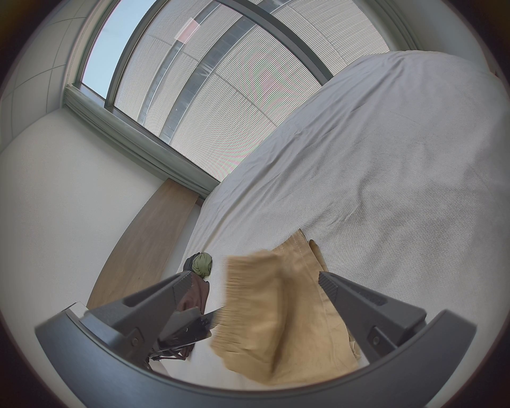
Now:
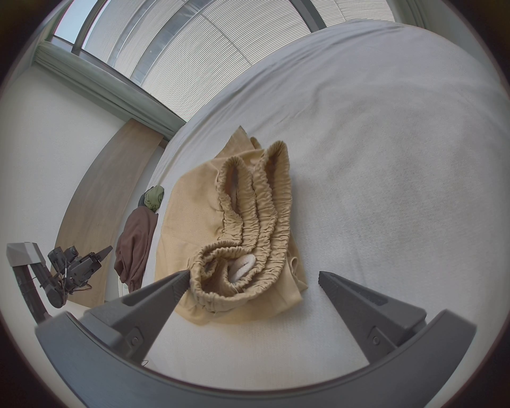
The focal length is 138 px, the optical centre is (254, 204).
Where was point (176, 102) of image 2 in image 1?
[209, 164]
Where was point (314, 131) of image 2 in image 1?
[364, 241]
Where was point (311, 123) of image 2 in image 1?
[361, 231]
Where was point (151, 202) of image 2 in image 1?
[200, 270]
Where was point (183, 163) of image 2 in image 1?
[231, 236]
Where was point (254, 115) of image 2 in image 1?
[302, 205]
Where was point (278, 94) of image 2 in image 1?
[321, 184]
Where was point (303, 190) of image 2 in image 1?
hidden
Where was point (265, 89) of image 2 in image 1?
[304, 171]
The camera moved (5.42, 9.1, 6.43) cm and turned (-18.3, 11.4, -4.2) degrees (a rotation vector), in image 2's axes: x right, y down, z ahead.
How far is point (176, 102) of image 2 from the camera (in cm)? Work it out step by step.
In image 1: (209, 164)
Lens distortion: too large to triangulate
Depth by eye ≈ 96.6 cm
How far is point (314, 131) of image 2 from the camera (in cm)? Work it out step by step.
In image 1: (364, 241)
Lens distortion: too large to triangulate
Depth by eye ≈ 14.2 cm
